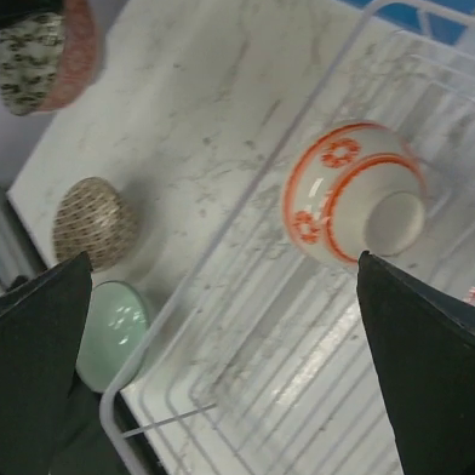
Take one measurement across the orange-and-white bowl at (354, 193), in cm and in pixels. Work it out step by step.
Real size ≈ 9.6 cm
Opposite edges: (283, 207), (421, 177)
Size in pixels = √((421 - 283)² + (207 - 177)²) = 141 px
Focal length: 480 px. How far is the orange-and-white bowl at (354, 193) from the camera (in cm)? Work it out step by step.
Depth = focal length · real size / size in pixels = 480 · 9.6 / 141 = 32.7 cm
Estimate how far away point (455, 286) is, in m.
0.370
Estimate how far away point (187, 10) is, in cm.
62.2
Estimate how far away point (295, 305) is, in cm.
44.2
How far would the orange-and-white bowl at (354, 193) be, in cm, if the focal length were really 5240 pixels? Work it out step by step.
Depth = focal length · real size / size in pixels = 5240 · 9.6 / 141 = 356.8 cm
